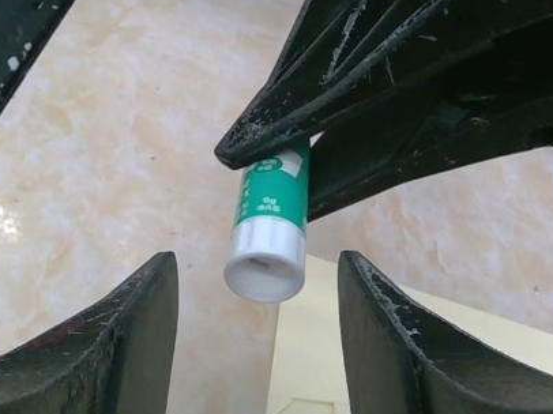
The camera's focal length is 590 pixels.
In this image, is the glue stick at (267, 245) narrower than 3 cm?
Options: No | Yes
Yes
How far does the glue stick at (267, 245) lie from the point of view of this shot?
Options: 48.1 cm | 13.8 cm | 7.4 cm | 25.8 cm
13.8 cm
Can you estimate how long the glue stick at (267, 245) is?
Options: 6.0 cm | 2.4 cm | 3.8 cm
3.8 cm
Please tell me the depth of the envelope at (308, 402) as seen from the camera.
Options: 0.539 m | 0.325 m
0.325 m
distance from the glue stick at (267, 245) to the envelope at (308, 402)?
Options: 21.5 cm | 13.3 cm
21.5 cm
